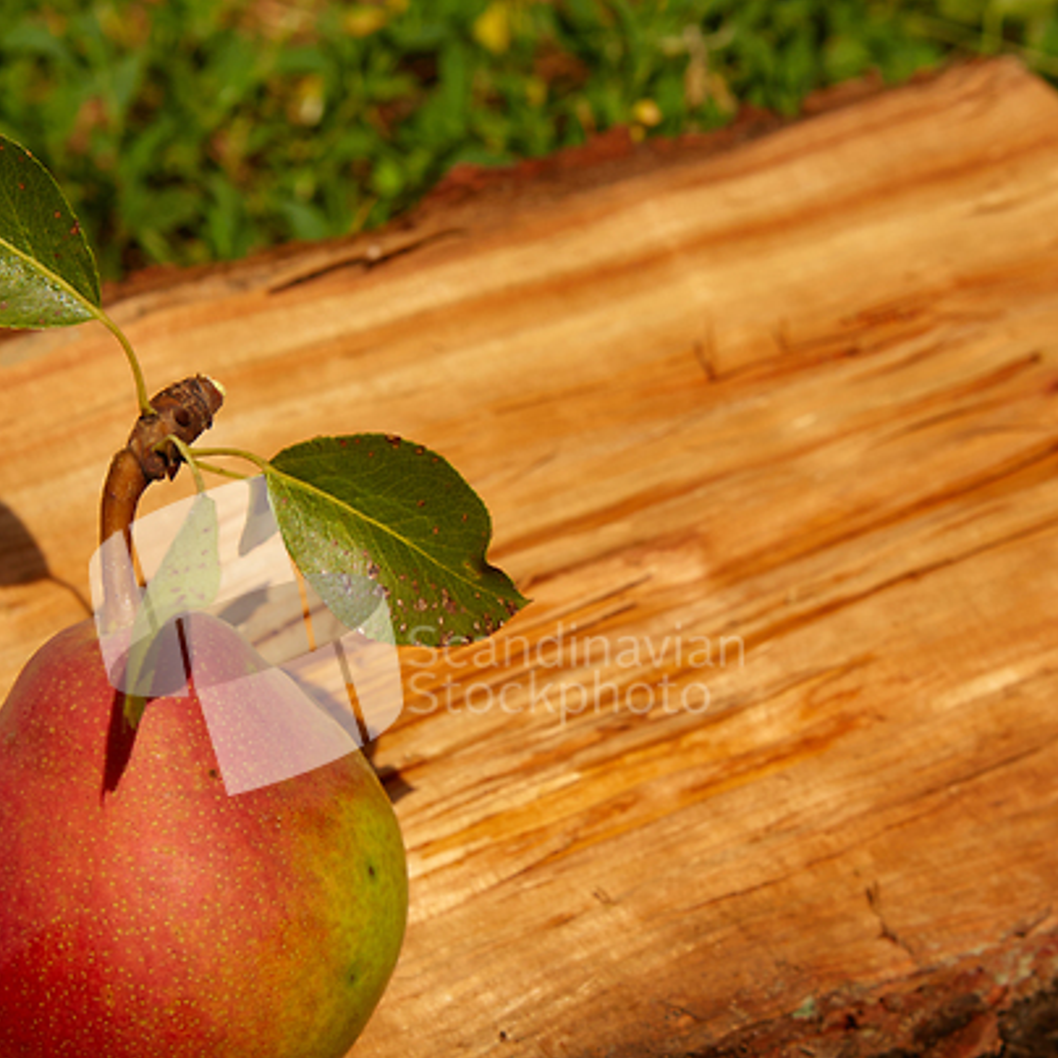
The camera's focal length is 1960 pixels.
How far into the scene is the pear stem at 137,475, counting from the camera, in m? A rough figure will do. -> 0.29
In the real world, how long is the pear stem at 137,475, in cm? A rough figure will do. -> 4
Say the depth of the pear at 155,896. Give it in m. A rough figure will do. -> 0.30
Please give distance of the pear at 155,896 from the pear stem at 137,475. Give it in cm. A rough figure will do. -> 6
